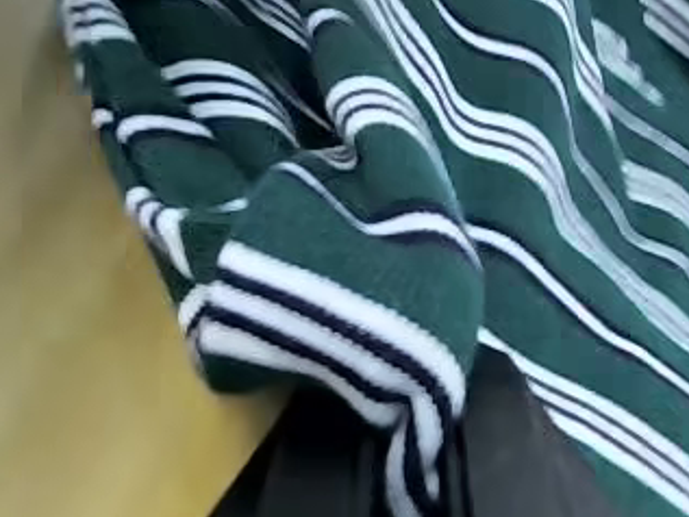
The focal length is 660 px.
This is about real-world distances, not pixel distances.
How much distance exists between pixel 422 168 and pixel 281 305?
3.4 centimetres

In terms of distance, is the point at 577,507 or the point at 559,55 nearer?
the point at 577,507

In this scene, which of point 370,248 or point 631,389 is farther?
point 631,389

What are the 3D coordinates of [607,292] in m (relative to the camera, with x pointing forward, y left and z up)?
(0.128, -0.053, -0.007)

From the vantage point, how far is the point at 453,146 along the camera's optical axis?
0.123 m

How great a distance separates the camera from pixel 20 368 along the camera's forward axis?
0.348 ft

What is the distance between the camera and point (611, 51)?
0.189 m

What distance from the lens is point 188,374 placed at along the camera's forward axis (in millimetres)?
113

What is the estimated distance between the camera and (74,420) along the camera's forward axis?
105 millimetres

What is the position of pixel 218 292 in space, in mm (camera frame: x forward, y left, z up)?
(70, 13, -4)

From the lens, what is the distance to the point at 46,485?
3.95 inches

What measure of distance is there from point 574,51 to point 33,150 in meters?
0.110

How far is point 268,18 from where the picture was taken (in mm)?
129

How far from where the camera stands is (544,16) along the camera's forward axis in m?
0.135

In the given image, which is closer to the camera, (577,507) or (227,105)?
(577,507)

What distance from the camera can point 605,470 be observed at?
0.109 m

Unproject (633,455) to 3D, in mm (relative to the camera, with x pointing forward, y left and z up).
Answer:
(114, -52, -36)

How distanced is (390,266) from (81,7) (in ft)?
0.273

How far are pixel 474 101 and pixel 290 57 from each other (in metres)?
0.036

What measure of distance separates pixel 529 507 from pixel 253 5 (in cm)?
10.5
